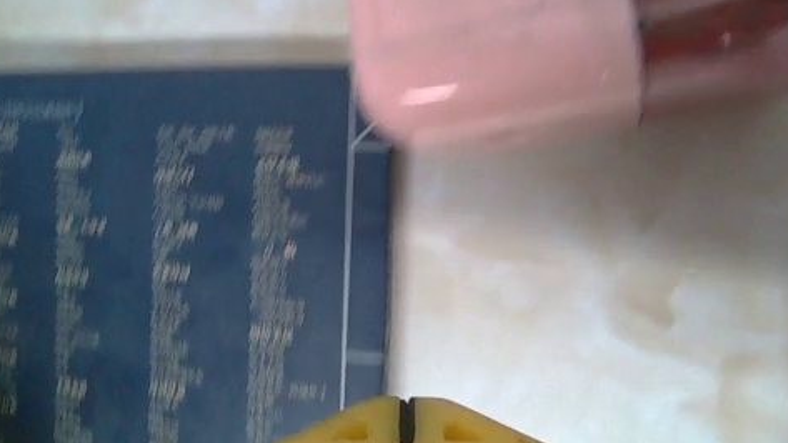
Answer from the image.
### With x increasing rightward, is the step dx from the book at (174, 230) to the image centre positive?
yes

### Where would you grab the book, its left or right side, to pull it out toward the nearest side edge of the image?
left

